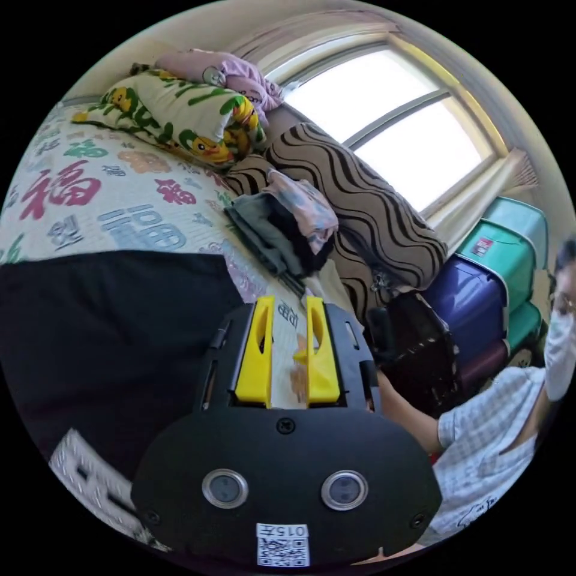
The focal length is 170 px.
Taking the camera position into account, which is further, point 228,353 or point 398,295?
point 398,295

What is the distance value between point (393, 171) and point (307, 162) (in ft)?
2.56

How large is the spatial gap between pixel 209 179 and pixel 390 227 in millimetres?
847

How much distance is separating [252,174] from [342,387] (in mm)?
857

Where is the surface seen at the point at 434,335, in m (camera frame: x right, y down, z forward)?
(0.562, 0.160, 0.508)

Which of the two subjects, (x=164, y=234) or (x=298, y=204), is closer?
(x=164, y=234)

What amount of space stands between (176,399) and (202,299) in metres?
0.16

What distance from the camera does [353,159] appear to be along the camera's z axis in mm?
631

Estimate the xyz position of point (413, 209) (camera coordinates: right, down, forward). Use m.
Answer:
(0.636, -0.441, 0.676)

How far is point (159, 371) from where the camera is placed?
14.8 cm

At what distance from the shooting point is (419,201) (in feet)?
3.08

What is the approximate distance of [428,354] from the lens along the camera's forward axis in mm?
515

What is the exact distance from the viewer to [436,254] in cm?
65.9

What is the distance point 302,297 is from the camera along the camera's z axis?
0.53 m

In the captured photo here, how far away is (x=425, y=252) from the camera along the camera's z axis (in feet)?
2.21

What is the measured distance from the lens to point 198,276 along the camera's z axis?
0.28 m

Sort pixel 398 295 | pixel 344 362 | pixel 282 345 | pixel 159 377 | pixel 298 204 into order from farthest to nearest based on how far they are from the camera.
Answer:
pixel 398 295 → pixel 298 204 → pixel 282 345 → pixel 159 377 → pixel 344 362

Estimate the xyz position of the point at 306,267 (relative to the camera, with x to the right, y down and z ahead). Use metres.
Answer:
(0.047, -0.086, 0.545)

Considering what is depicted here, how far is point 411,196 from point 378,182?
1.939 ft

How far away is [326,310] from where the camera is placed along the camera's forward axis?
105mm

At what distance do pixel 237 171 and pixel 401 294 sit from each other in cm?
104.7

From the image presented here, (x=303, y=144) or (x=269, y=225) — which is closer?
(x=269, y=225)

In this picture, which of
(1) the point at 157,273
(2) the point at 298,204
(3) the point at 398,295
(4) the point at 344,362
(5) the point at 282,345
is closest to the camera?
(4) the point at 344,362
